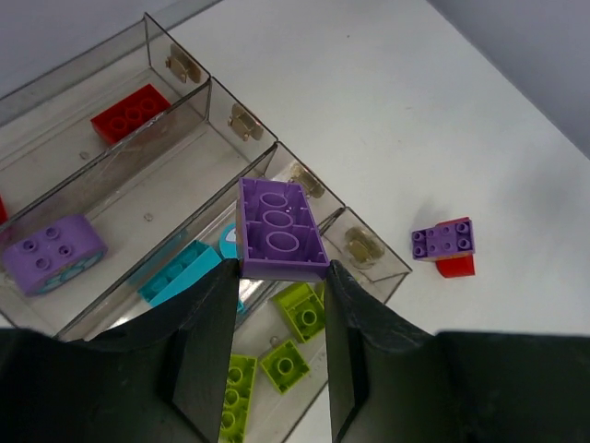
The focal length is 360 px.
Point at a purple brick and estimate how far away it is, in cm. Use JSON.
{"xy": [43, 260], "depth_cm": 24.9}
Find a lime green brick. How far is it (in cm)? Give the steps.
Location: (300, 306)
Opposite edges: (287, 287), (317, 333)
Size in pixels = √((317 − 287)² + (333 − 287)²) = 55 px
True size ≈ 4.7 cm
Depth = focal length × true size ÷ size in pixels = 360 × 4.7 ÷ 55 = 30.8 cm
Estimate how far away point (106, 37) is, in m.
0.364
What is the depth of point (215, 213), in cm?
32.8
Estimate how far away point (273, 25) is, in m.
0.422
